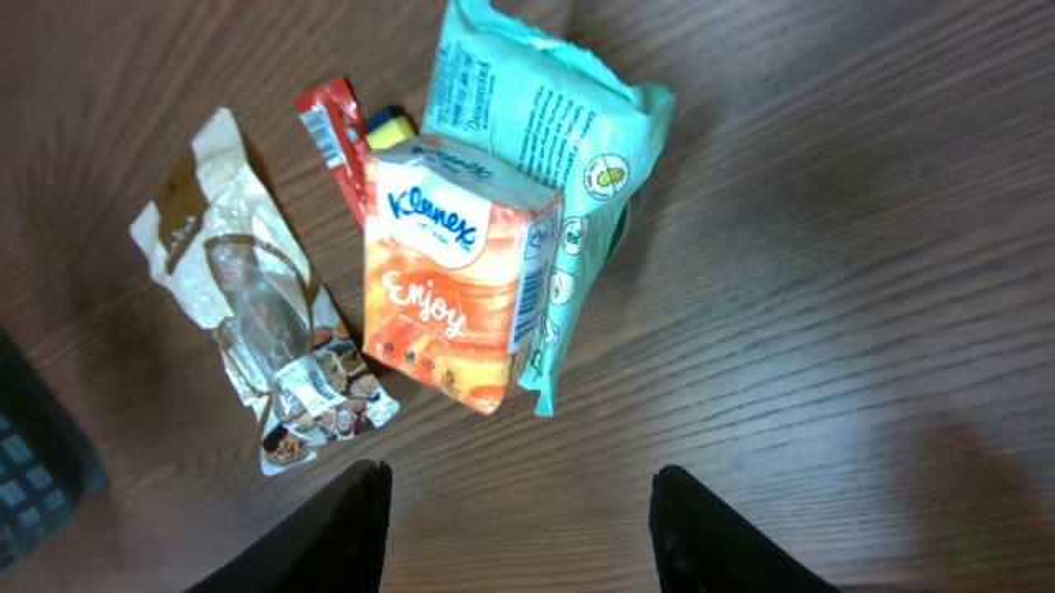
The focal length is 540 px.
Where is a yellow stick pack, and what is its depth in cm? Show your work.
Pixel: (389, 124)
Opposite edges: (366, 138), (406, 118)
Span in pixels = √((406 - 366)² + (138 - 118)²) = 45 px
Real span ≈ 2.4 cm
Distance = focal length × real span / span in pixels = 540 × 2.4 / 45 = 28.8 cm
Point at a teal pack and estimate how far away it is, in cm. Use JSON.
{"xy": [544, 114], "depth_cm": 14.3}
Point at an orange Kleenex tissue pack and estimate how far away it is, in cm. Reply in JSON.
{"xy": [459, 272], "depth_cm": 15.4}
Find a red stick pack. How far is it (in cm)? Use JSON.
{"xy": [330, 124], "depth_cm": 29.3}
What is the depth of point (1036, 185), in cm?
19.8
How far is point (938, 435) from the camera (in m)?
0.24
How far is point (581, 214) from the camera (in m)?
0.15
